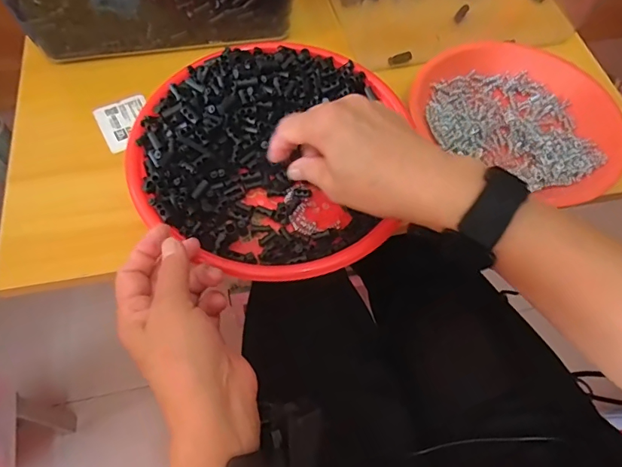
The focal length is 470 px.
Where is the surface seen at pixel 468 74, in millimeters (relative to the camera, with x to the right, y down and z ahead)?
(161, -162, 482)

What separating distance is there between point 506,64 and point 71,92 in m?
0.444

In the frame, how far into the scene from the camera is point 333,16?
526 millimetres

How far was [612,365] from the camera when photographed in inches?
10.58

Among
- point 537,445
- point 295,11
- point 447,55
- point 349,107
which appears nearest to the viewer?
point 349,107

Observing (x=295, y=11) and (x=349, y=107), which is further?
(x=295, y=11)

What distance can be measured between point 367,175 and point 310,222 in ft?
0.338

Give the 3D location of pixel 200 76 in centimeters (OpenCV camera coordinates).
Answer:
(-9.8, -14.0, 42.1)

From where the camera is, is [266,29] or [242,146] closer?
[242,146]

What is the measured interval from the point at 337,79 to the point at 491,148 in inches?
6.14

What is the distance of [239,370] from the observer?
0.907 ft

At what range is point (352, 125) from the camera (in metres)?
0.297

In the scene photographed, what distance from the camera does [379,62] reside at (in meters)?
0.497

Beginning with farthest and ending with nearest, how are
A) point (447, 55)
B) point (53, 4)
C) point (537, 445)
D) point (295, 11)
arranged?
1. point (295, 11)
2. point (447, 55)
3. point (53, 4)
4. point (537, 445)

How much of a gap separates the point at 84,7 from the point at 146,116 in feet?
0.412

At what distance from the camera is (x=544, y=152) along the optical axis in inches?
17.02

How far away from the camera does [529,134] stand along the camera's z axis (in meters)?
0.441

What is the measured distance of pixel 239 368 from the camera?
0.277 meters

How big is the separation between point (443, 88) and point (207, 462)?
38.7 centimetres

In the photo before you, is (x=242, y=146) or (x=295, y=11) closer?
(x=242, y=146)

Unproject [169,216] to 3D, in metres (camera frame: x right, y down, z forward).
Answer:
(-0.109, -0.013, 0.363)

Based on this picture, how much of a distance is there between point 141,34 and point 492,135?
35.5 centimetres

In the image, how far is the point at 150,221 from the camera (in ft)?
1.197
